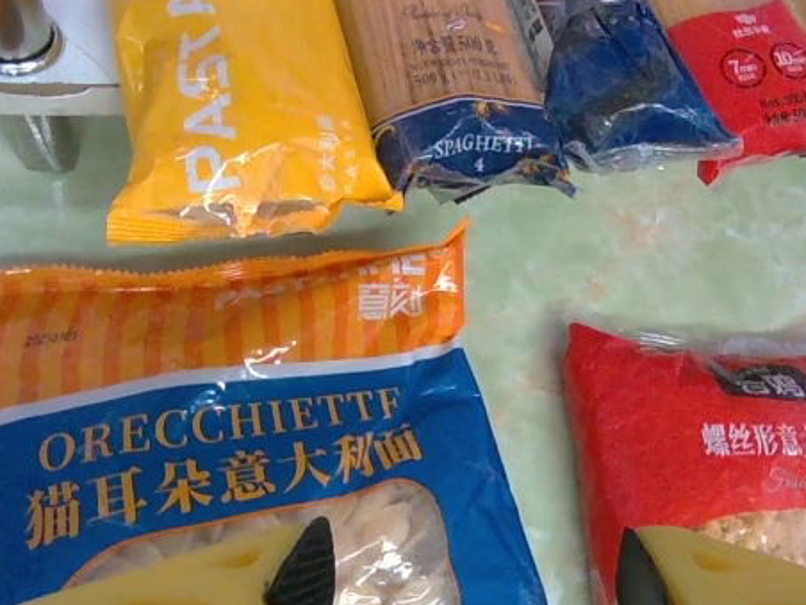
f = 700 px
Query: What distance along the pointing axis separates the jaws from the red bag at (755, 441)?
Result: To be level with the red bag at (755, 441), the gripper must still advance 151mm.
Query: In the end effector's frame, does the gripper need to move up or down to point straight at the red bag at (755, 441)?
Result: To aim directly at the red bag at (755, 441), the end effector must shift, in its own frame, down.
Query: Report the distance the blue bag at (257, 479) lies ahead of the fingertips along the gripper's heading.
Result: The approach depth from the fingertips to the blue bag at (257, 479) is about 95mm.
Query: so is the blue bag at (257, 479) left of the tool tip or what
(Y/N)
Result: Y
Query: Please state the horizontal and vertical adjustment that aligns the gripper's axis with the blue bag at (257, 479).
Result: The in-plane displacement from the gripper axis to the blue bag at (257, 479) amounts to 70mm to the left and 85mm down.
